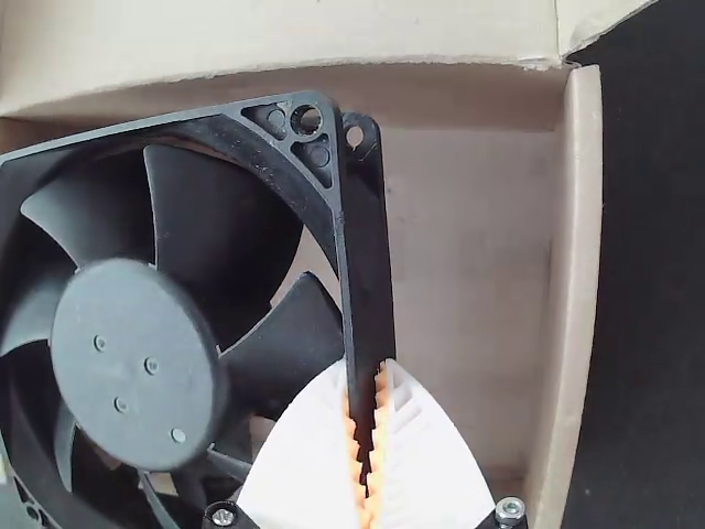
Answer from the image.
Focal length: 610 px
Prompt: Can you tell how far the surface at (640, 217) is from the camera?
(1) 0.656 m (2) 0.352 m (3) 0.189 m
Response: (3)

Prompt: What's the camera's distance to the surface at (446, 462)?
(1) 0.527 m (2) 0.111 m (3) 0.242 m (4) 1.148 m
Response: (2)

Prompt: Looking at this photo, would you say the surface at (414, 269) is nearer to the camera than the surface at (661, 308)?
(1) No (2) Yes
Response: (1)

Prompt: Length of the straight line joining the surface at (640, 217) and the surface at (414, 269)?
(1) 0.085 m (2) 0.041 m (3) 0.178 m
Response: (1)

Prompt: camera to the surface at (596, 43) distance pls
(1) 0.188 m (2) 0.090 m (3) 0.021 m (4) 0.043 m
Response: (1)

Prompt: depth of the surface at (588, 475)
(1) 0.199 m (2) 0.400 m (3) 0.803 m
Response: (1)

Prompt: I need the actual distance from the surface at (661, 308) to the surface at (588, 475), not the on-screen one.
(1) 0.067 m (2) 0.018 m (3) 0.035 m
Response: (1)

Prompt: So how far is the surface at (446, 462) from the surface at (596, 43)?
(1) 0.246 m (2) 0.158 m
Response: (2)

